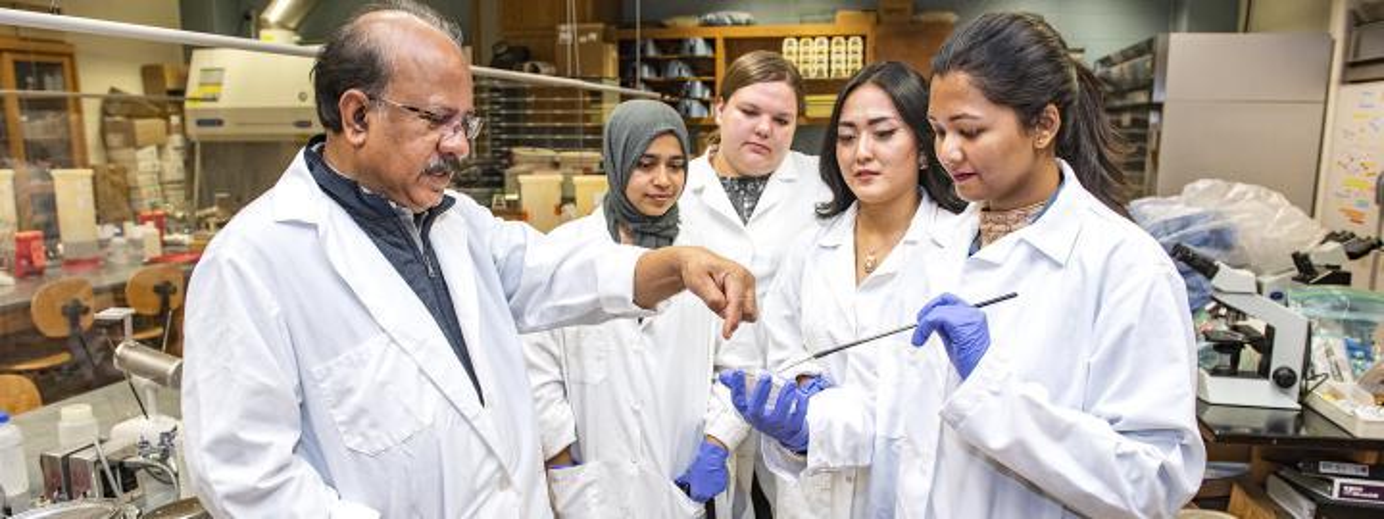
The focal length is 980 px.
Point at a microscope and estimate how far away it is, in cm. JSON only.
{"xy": [1254, 335], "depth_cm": 211.5}
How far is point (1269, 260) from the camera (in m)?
2.85
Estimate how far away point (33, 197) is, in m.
2.90
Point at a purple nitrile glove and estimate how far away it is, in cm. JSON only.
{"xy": [775, 416], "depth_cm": 138.3}
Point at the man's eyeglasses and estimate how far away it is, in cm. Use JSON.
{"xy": [443, 120], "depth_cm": 110.6}
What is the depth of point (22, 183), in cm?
285.5
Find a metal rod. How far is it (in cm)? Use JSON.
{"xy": [887, 333], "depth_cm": 121.6}
